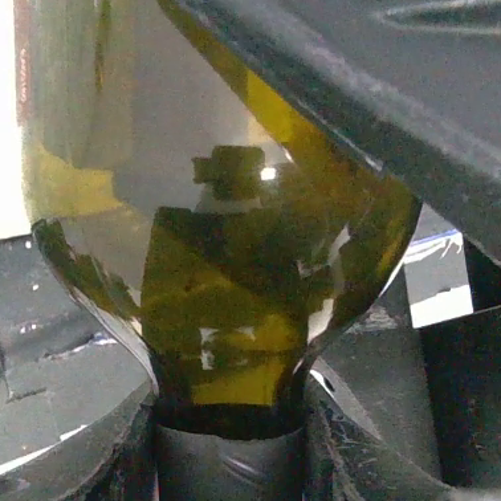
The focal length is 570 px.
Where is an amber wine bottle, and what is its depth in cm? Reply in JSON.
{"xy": [224, 232], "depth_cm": 8.3}
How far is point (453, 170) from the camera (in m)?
0.065
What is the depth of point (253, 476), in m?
0.104
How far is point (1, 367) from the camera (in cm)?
25.3
